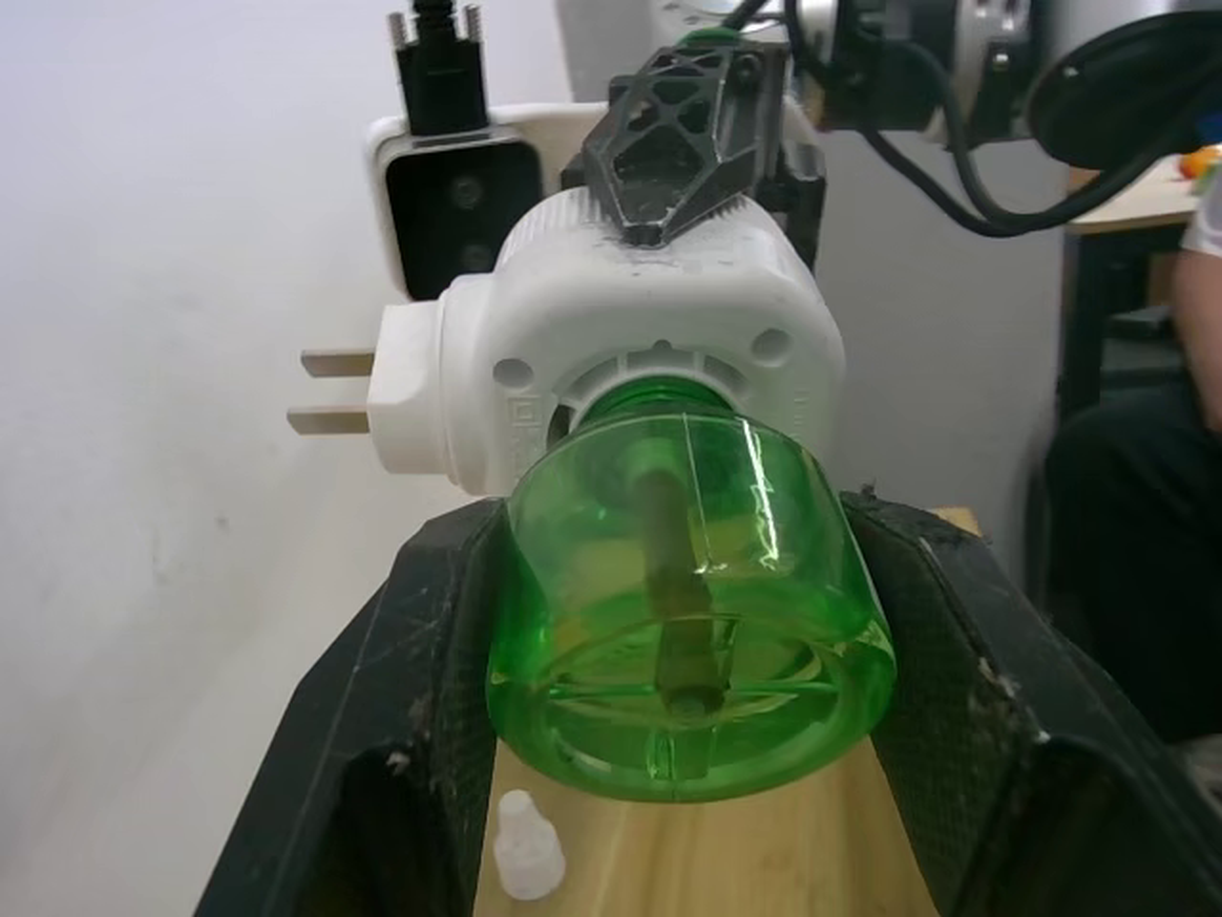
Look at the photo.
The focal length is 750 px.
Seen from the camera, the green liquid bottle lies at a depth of 0.073 m.
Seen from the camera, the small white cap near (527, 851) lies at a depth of 0.287 m.
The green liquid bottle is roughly 0.039 m across.
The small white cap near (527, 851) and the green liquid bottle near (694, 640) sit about 0.255 m from each other.
